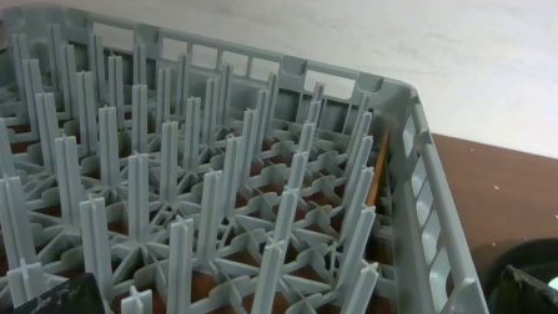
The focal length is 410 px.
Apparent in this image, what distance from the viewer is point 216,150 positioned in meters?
0.455

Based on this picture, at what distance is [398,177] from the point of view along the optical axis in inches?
16.44

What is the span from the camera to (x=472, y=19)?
534 mm

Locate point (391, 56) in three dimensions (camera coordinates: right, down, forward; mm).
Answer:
(163, -146, 576)

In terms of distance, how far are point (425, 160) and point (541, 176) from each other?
0.330m

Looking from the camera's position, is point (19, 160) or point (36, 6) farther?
point (36, 6)

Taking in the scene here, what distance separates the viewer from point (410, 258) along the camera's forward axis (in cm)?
30.6

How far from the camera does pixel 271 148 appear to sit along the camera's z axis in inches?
18.27

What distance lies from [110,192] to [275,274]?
195 mm

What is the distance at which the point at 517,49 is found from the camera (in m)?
0.543

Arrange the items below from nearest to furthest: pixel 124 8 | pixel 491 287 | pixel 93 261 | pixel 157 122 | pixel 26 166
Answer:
1. pixel 93 261
2. pixel 491 287
3. pixel 26 166
4. pixel 157 122
5. pixel 124 8

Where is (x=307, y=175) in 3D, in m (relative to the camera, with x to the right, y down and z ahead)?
(0.032, 0.019, 0.438)

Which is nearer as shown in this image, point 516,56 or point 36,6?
point 36,6

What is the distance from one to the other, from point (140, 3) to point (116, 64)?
0.167 metres

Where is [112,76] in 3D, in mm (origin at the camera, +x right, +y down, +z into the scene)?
(-189, -92, 473)

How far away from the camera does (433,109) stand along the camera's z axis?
1.985 feet

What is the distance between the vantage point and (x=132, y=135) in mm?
420

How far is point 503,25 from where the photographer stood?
53.1 cm

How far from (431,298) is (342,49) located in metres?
0.414

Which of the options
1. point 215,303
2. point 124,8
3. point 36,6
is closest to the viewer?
point 215,303

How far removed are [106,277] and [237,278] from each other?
0.279 ft

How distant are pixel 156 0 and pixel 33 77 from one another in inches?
8.83

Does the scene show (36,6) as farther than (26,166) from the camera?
Yes
